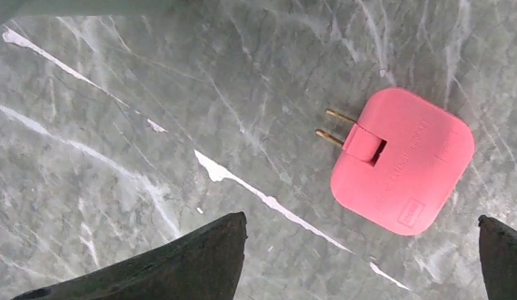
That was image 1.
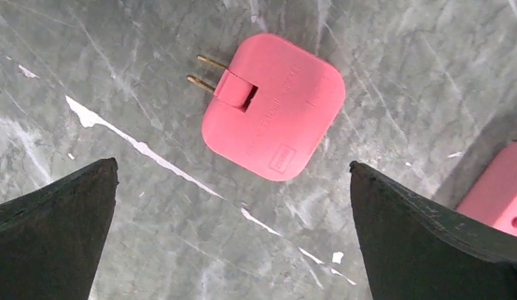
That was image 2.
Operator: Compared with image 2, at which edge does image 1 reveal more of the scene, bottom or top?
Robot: Top.
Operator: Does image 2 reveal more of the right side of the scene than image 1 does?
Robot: Yes.
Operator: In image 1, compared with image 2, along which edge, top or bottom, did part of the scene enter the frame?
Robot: Top.
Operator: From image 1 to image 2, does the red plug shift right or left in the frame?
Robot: Left.
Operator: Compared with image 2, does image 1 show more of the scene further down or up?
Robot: Up.
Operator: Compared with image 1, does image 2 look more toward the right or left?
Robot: Right.
